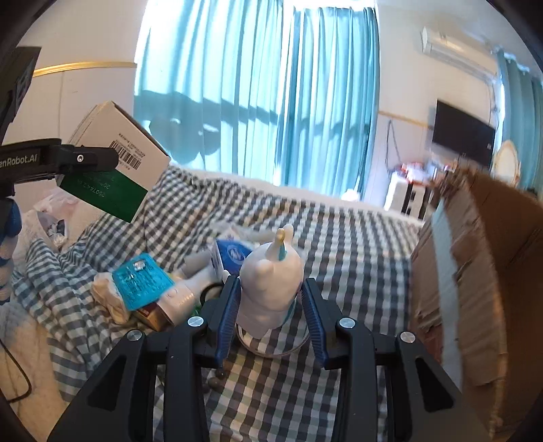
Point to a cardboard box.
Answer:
(475, 272)

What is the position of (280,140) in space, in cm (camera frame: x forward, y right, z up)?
(201.6, 9.3, 89.6)

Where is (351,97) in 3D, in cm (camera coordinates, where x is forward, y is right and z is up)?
(161.8, 76.5, 125.1)

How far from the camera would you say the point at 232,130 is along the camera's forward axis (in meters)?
1.268

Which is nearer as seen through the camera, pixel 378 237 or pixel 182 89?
pixel 378 237

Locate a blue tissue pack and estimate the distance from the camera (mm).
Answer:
(234, 255), 229 mm

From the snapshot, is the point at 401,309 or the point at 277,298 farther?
the point at 401,309

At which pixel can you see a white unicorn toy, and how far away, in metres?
(272, 279), 0.102 metres

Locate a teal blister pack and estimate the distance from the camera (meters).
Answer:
(143, 279), 0.223 meters

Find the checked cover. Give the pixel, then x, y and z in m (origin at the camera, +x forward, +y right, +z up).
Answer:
(339,255), at (0.266, 0.091, -0.036)

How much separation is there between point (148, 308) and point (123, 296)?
0.037m

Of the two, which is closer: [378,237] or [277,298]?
[277,298]

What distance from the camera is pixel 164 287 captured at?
8.55 inches

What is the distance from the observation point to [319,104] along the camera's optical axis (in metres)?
1.790

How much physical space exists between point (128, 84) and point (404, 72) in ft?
6.881

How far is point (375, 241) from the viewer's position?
0.286 metres

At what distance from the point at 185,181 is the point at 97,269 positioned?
0.268 metres

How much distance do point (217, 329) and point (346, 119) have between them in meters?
2.117

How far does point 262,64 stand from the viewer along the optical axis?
1369 millimetres

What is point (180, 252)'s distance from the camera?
1.032ft

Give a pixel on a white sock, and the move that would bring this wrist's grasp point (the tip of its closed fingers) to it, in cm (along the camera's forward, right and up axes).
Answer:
(109, 299), offset (6.0, -19.9, -5.1)

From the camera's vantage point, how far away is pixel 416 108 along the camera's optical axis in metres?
1.323

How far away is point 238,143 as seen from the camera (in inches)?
54.64
